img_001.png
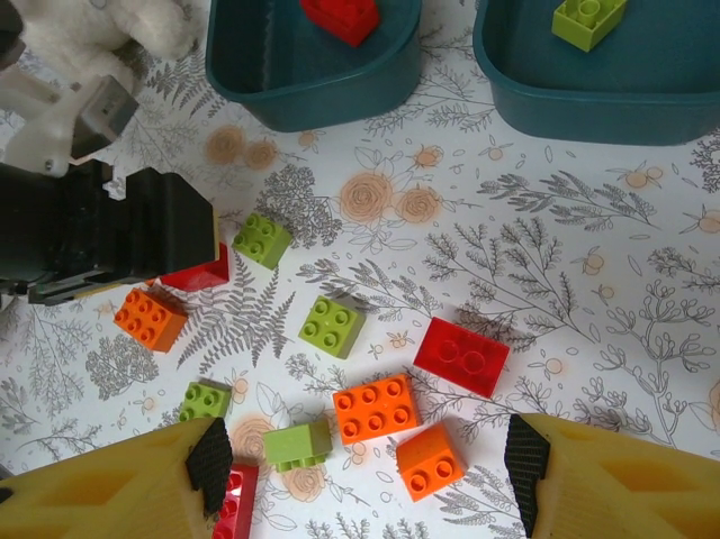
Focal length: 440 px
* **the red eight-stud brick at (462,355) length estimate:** 48 mm.
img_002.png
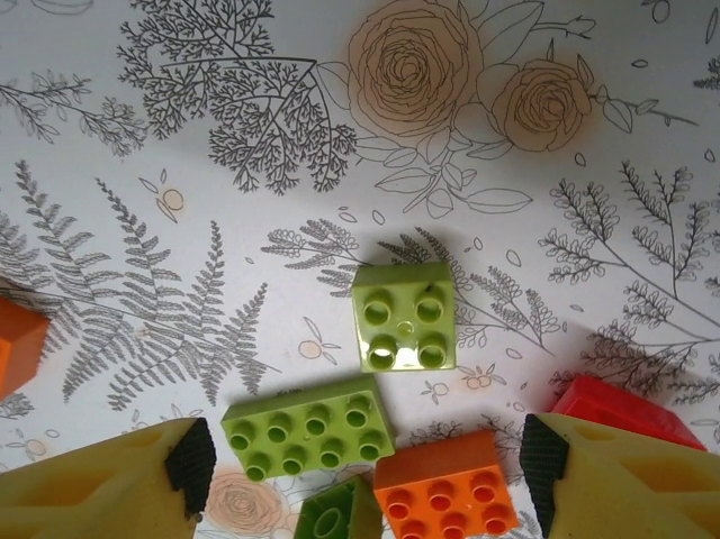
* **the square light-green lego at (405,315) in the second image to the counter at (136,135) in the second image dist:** 108 mm.
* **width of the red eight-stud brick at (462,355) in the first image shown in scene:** 31 mm.
